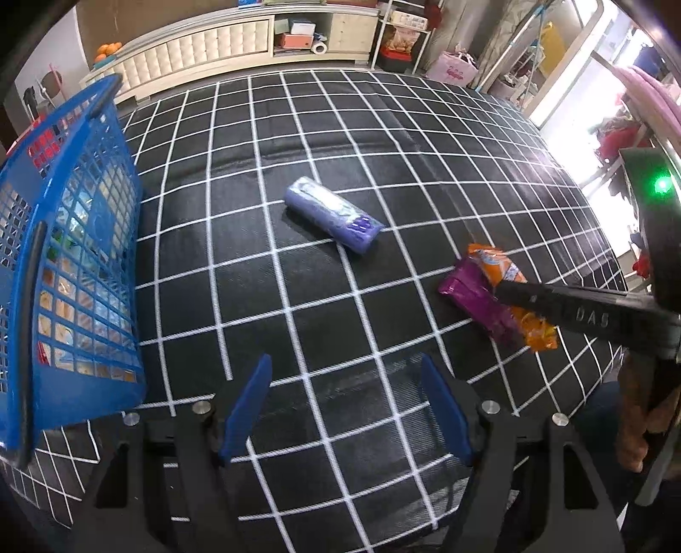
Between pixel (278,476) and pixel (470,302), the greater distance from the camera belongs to pixel (470,302).
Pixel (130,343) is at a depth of thirteen centimetres.
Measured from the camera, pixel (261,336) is seventeen centimetres away.
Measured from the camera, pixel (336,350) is seventeen centimetres away.
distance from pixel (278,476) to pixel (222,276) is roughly fifteen centimetres
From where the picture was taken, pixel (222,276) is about eighteen centimetres away.
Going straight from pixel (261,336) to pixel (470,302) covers sixteen centimetres.
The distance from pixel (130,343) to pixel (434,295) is twenty-three centimetres.
